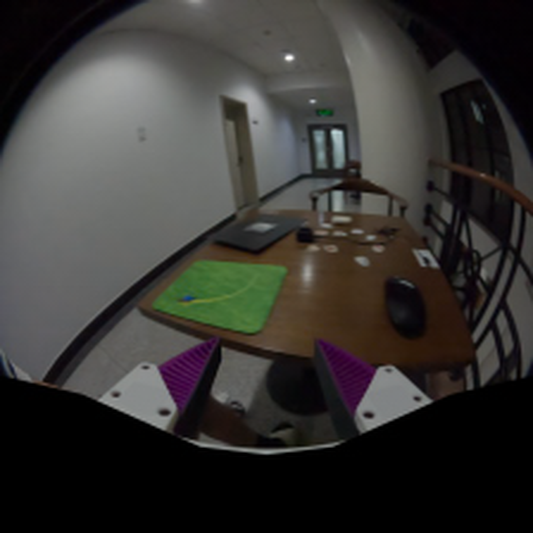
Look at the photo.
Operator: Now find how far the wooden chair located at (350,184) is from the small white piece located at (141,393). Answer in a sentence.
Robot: Between the small white piece located at (141,393) and the wooden chair located at (350,184), the distance is 1.547 m.
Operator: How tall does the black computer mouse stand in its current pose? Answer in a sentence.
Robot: The black computer mouse stands 0.066 m high.
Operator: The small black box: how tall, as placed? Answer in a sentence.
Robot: The small black box stands 0.029 m high.
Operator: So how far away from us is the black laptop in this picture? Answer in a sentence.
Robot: The black laptop has a depth from the camera of 0.661 m.
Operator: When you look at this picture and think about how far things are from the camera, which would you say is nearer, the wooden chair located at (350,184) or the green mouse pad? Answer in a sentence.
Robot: Measured from the camera, the closer of the wooden chair located at (350,184) and the green mouse pad is the green mouse pad.
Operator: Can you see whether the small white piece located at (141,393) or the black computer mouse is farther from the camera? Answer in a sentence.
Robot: Looking at the small white piece located at (141,393) and the black computer mouse, the one further back is the black computer mouse.
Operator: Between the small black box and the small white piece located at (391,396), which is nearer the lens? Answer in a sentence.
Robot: In the depth comparison of the small white piece located at (391,396) and the small black box, the closer one is the small white piece.
